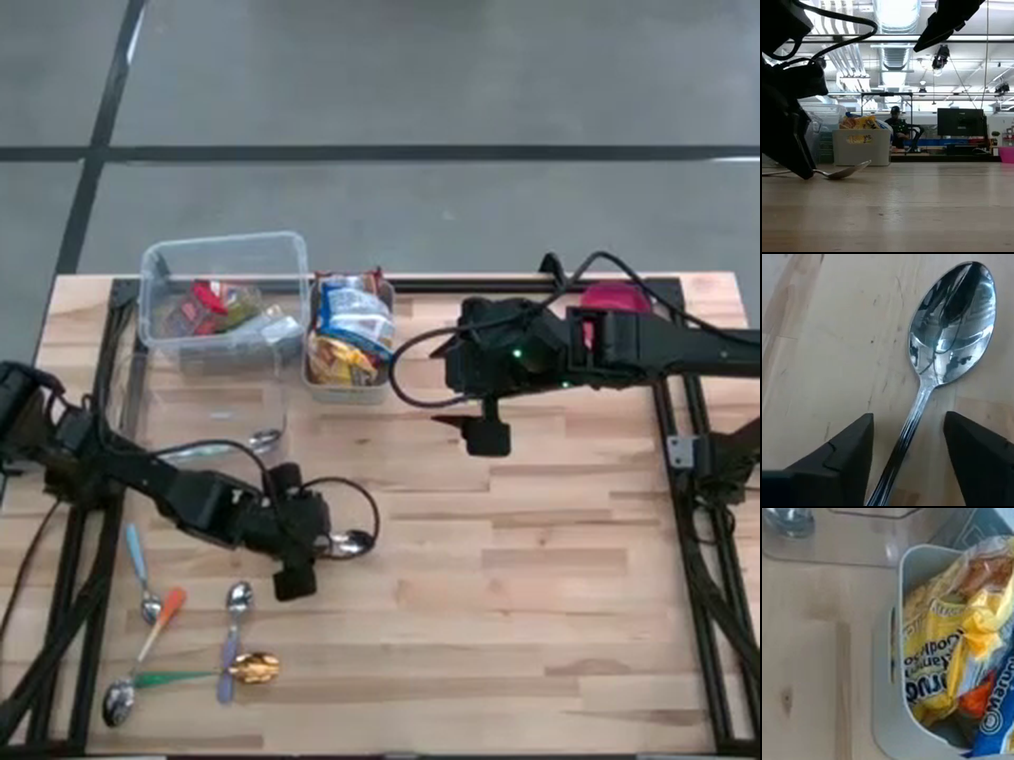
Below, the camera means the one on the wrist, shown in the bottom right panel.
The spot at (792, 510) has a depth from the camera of 427 mm.
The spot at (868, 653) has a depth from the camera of 397 mm.
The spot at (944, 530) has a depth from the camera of 467 mm.
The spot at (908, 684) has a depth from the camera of 324 mm.
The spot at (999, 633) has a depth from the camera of 303 mm.
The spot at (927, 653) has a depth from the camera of 319 mm.
